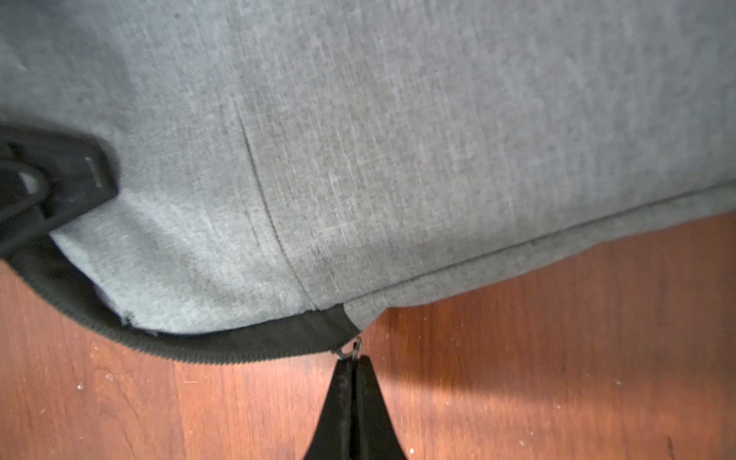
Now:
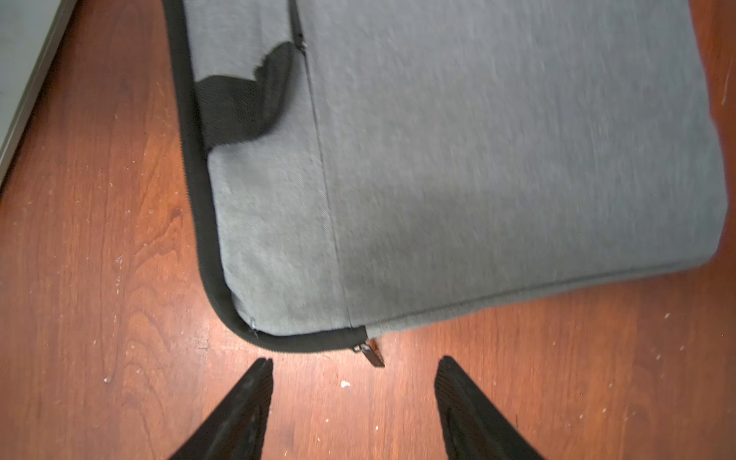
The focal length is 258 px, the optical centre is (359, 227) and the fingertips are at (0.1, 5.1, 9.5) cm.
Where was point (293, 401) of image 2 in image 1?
[287, 415]
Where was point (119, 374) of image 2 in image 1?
[90, 380]
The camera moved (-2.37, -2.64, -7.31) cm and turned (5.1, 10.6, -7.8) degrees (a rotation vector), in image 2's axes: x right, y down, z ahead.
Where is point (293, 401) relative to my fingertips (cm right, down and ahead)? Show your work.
In image 1: (287, 415)
Lens distortion: small
Corrected for the turn = (287, 415) rotated by (-5.1, -10.6, 7.8) degrees = (192, 454)
Parallax in x = 192 - 293 = -101 px
Pixels from centre = 192 - 359 = -167 px
Depth = (focal length * move right - pixels from centre * move ahead) / parallax = (258 * (-2.37) - (-167) * (-7.31)) / (-101) = (-611.46 - 1220.77) / (-101) = -1832.23 / (-101) = 18.1 cm
Right of the camera ≈ -4.7 cm
Down from the camera ≈ 11.4 cm
From the fingertips = (right, down, depth) - fingertips = (-4.7, 11.4, 18.1) - (0.1, 5.1, 9.5) = (-4.8, 6.3, 8.6) cm
Between the fingers? no
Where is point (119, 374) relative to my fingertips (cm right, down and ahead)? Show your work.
In image 1: (90, 380)
Lens distortion: small
Corrected for the turn = (90, 380) rotated by (-5.1, -10.6, 7.8) degrees = (-90, 407)
Parallax in x = -90 - 119 = -209 px
Pixels from centre = -90 - 359 = -449 px
Depth = (focal length * move right - pixels from centre * move ahead) / parallax = (258 * (-2.37) - (-449) * (-7.31)) / (-209) = (-611.46 - 3282.19) / (-209) = -3893.65 / (-209) = 18.6 cm
Right of the camera ≈ -17.3 cm
Down from the camera ≈ 9.9 cm
From the fingertips = (right, down, depth) - fingertips = (-17.3, 9.9, 18.6) - (0.1, 5.1, 9.5) = (-17.4, 4.8, 9.1) cm
Between the fingers? no
